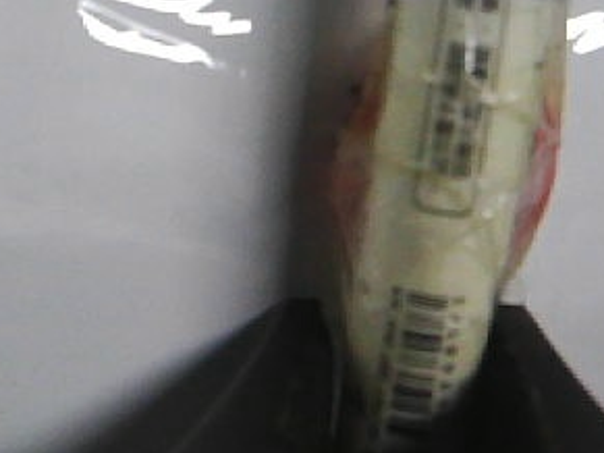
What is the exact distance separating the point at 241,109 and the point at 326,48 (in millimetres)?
12

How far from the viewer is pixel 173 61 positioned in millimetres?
102

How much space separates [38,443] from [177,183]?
0.098 feet

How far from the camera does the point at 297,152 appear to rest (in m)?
0.113

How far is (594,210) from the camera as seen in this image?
136 millimetres

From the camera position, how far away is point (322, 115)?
4.46 inches

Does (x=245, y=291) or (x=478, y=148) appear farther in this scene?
(x=245, y=291)

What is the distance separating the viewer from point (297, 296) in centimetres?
11.9

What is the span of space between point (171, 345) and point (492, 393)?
34 mm

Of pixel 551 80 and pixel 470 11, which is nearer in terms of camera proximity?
pixel 470 11

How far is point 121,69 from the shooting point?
10.1 centimetres

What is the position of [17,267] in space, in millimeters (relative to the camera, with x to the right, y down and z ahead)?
(-28, 4, 106)

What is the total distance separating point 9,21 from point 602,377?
6.5 cm

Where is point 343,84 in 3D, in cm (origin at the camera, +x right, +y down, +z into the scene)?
(0.5, -1.6, 11.3)

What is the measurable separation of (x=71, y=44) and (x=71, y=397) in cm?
3.6

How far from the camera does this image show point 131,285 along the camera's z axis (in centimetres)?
10.9

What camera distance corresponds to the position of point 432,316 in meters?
0.100

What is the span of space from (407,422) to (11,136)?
48mm

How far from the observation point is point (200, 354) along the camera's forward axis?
101mm

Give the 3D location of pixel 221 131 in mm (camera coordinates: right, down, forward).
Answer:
(-8, -10, 107)
